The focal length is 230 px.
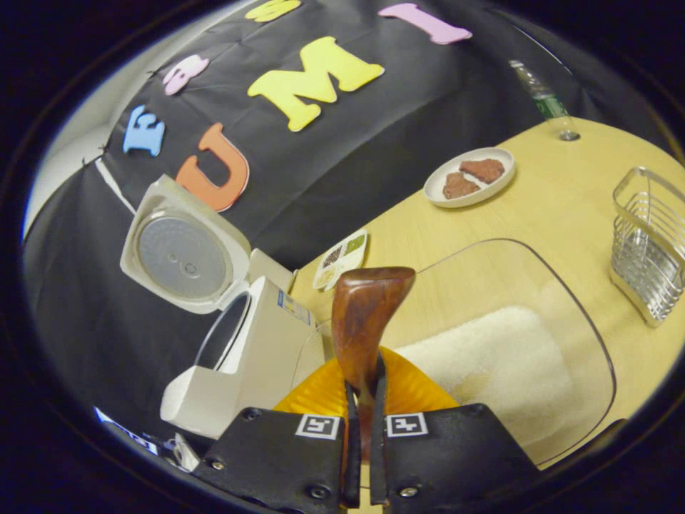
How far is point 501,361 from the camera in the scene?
0.143 meters

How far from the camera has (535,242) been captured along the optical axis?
212 millimetres

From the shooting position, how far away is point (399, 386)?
0.089 m

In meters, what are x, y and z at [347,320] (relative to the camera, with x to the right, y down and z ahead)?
(0.002, 0.028, 0.087)

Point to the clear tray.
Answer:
(584, 323)

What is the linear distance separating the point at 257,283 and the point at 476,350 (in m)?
0.299

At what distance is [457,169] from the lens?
18.16 inches

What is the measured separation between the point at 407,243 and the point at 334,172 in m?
0.352

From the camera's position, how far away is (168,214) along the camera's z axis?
0.271 meters

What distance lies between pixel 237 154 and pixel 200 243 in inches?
19.29

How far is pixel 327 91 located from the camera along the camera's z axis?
49.0 centimetres

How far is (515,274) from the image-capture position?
209 mm

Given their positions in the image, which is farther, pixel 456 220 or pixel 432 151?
pixel 432 151

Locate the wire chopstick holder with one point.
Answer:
[655,243]

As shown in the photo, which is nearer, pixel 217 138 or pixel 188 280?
pixel 188 280

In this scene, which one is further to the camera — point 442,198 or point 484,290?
point 442,198

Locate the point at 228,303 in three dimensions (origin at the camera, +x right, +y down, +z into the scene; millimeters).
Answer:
(-212, 94, 379)

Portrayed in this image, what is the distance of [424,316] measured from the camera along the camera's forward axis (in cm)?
26.8

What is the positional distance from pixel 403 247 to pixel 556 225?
28.4 cm

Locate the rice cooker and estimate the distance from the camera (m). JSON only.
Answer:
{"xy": [245, 357], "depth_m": 0.180}
